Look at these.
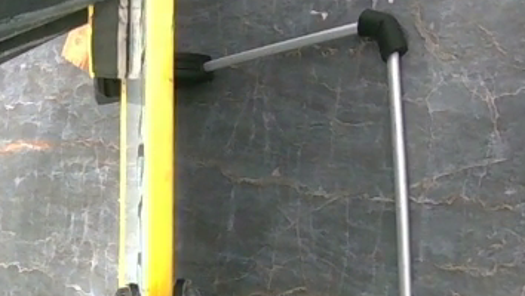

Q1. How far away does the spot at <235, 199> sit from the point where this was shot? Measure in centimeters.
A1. 31.9 cm

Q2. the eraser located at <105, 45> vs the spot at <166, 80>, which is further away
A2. The eraser located at <105, 45>

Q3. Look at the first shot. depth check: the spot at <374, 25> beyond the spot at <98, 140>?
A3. No

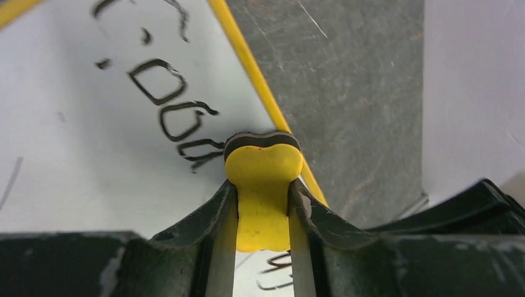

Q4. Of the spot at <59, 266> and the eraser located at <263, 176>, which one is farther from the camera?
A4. The eraser located at <263, 176>

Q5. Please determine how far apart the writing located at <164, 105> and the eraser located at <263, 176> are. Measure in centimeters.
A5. 5.8 cm

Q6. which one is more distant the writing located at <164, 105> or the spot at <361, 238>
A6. The writing located at <164, 105>

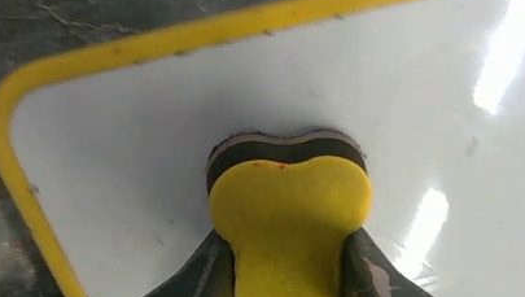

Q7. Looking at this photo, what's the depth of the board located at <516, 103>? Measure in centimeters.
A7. 13.2 cm

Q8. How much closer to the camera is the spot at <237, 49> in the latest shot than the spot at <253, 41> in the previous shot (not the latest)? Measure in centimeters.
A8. 19.0 cm

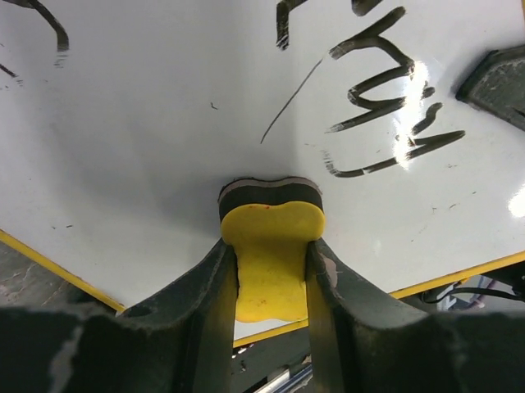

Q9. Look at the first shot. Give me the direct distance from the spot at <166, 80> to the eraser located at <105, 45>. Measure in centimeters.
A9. 15.3 cm

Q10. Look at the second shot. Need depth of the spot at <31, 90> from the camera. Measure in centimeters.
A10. 12.0 cm

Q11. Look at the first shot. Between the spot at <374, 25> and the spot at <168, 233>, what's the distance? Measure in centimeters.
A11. 18.9 cm

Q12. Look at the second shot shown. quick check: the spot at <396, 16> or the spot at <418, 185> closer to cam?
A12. The spot at <396, 16>

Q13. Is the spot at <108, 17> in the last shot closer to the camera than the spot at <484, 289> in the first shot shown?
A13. Yes

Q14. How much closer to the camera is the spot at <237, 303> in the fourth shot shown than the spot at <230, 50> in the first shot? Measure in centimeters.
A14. 19.4 cm

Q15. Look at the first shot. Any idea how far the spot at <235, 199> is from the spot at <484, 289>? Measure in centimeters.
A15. 12.3 cm

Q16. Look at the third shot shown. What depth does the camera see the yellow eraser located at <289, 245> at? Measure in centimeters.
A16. 13.0 cm

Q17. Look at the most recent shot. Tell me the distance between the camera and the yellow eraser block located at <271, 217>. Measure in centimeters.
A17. 12.1 cm

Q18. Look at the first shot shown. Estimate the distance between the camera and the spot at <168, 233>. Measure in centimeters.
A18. 12.8 cm

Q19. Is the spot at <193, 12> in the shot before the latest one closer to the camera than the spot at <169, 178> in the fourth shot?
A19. No

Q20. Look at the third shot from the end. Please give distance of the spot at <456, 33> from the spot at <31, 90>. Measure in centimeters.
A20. 72.0 cm

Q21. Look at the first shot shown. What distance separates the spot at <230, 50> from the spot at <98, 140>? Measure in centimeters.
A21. 10.5 cm

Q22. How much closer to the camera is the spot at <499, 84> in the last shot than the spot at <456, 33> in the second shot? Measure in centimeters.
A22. 47.1 cm

